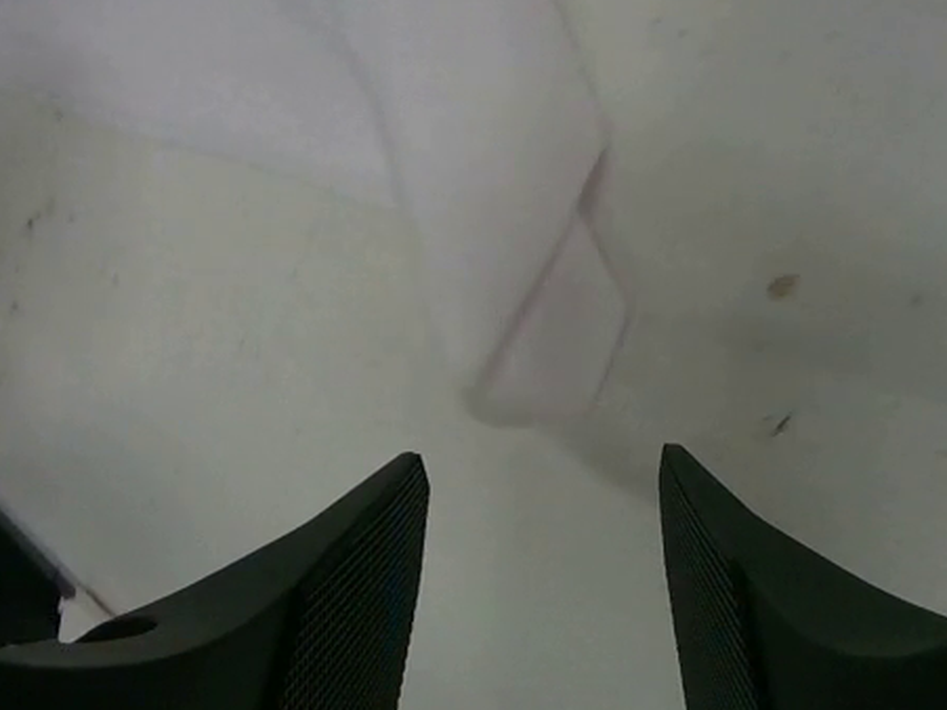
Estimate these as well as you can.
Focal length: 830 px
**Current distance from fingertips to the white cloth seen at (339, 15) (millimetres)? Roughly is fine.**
About 130 mm

